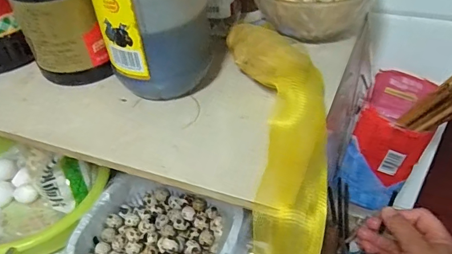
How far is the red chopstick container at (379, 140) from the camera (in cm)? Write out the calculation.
Edge pixels: (415, 76), (364, 208)
Physical size ≈ 16.9 cm
Size in the image = √((415 − 364)² + (208 − 76)²) = 142 px
Focal length ≈ 420 px
Depth = focal length × physical size ÷ size in the image = 420 × 16.9 ÷ 142 = 50.0 cm
